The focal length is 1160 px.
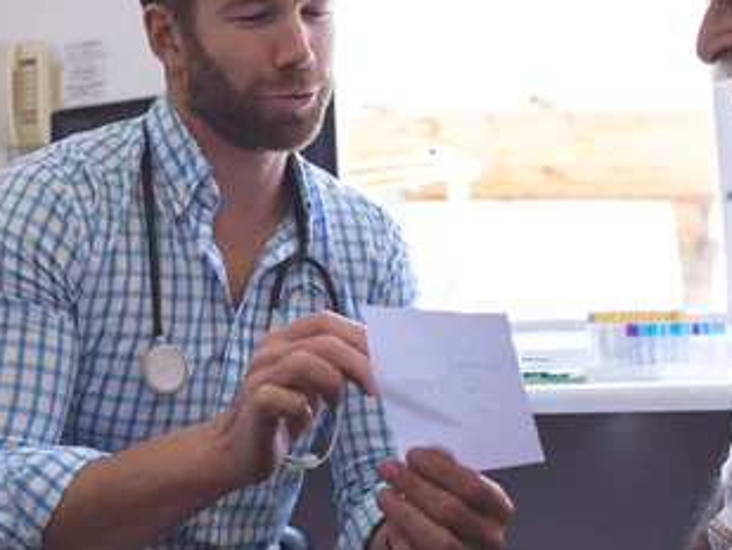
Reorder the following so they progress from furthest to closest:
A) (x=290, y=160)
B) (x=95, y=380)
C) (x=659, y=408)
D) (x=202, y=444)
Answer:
(x=659, y=408) → (x=290, y=160) → (x=95, y=380) → (x=202, y=444)

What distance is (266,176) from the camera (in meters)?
1.33

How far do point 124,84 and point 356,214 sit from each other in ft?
3.96

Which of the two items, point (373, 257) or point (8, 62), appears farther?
point (8, 62)

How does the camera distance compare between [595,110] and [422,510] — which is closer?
[422,510]

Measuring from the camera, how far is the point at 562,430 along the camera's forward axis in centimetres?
223

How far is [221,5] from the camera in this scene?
1.28 meters

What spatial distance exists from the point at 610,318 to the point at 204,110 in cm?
89

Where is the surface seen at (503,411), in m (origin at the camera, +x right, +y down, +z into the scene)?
(0.12, 0.12, 1.02)

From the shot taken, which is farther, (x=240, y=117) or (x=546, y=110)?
(x=546, y=110)

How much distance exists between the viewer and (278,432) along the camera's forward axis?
97 cm

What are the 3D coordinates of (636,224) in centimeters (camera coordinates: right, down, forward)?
(54, -10, 237)

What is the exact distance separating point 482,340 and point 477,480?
0.47 ft

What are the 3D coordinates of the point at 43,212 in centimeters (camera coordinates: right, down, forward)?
(-32, -6, 114)

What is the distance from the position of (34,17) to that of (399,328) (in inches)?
73.6

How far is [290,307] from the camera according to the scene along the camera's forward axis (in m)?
1.29

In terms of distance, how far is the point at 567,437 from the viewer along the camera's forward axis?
7.34 feet

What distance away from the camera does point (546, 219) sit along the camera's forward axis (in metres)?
2.42

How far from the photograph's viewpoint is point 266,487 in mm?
1231

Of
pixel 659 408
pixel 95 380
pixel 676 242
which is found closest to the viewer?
pixel 95 380

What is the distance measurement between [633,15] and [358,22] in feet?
1.89

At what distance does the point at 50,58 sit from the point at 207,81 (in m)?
1.34

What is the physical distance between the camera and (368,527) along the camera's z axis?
118 centimetres
